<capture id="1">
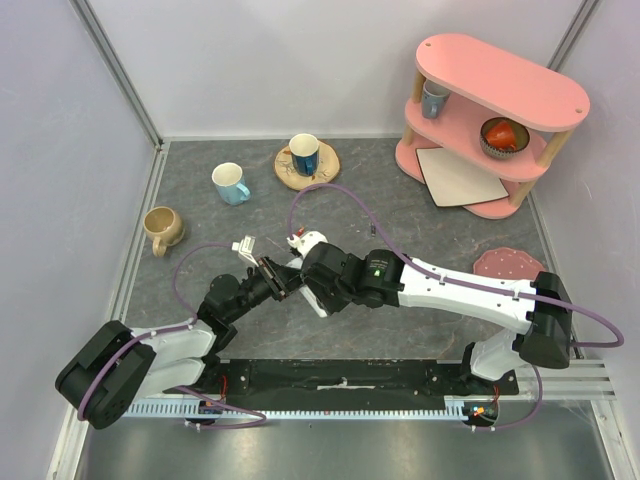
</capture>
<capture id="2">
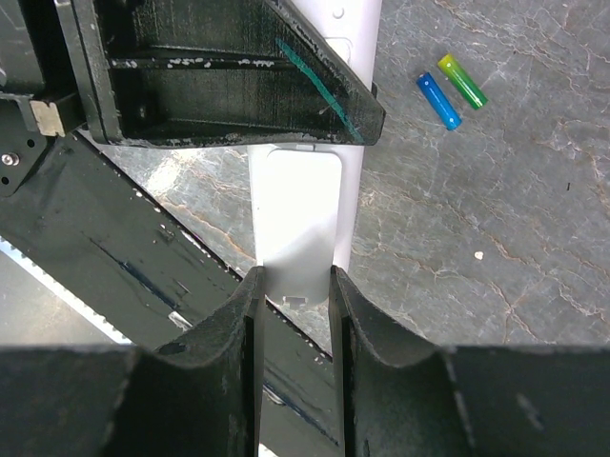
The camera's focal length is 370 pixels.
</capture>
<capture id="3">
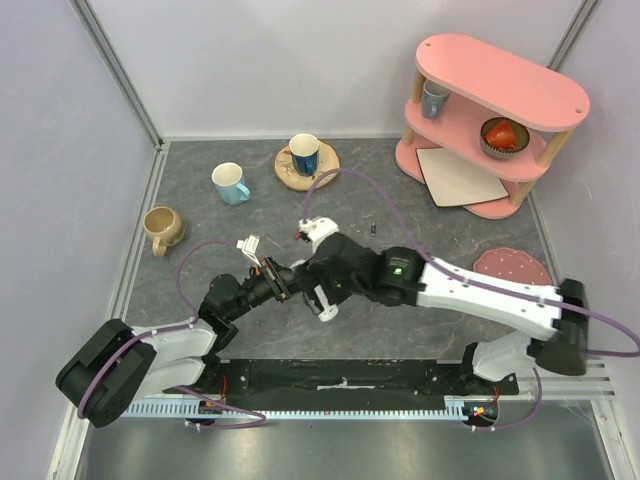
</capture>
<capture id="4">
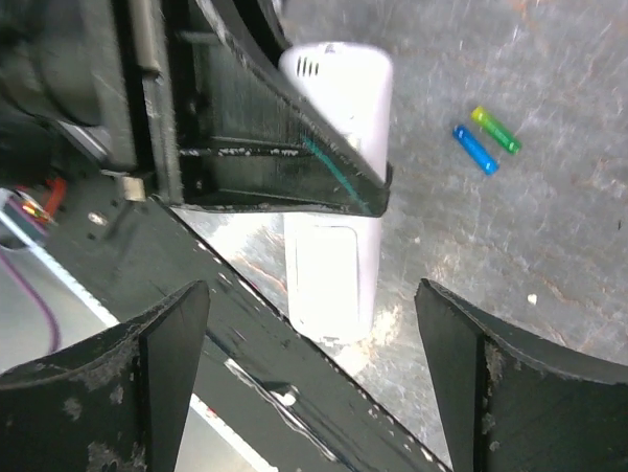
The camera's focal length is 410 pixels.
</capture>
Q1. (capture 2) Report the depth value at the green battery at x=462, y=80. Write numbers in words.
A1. Twenty-five centimetres

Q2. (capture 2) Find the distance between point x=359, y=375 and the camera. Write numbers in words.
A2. Seven centimetres

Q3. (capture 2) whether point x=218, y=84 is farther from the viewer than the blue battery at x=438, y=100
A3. No

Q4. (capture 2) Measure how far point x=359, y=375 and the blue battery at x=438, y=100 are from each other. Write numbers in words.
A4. Twenty-three centimetres

